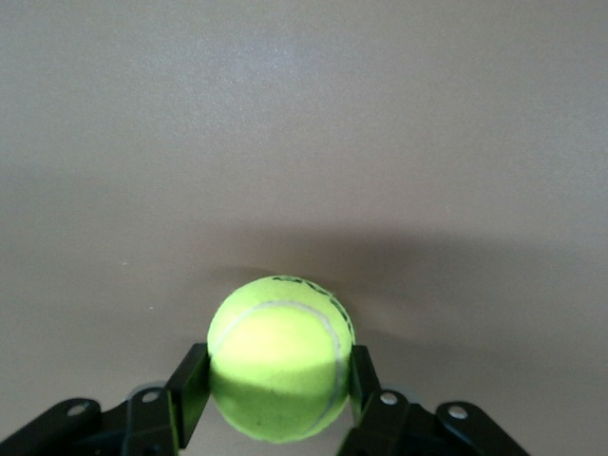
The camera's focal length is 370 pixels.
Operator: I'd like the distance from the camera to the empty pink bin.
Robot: Not in the image.
